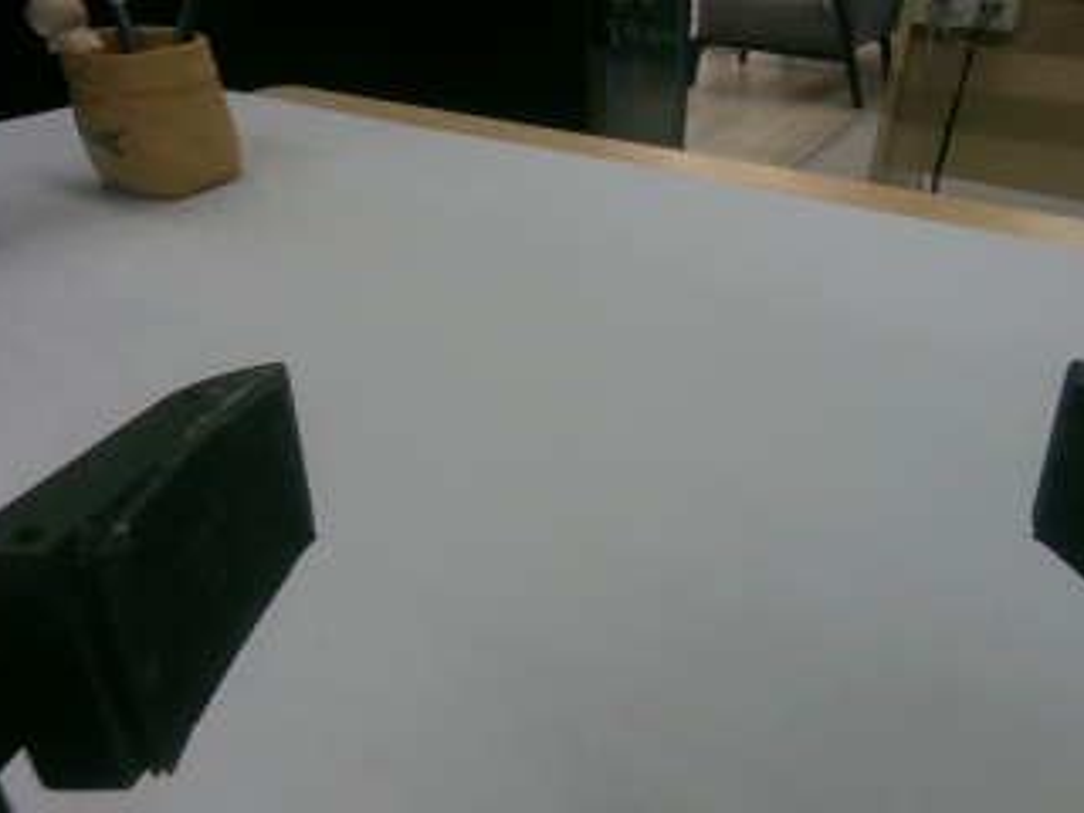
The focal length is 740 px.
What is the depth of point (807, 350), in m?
0.287
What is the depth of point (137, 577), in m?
0.062
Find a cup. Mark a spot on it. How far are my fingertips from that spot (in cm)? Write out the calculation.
Where the fingertips would meet: at (677, 449), depth ≈ 11.2 cm
Cup: at (147, 113), depth ≈ 38.9 cm
Forward = object depth − fingertip depth = 38.9 − 11.2 = 27.7 cm
Right of the fingertips ≈ -26.0 cm
Down from the fingertips ≈ -16.3 cm
Straight-line distance = √(forward² + right² + down²) = √(27.7² + (-26.0)² + (-16.3)²) = 41.3 cm
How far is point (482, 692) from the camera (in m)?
0.170
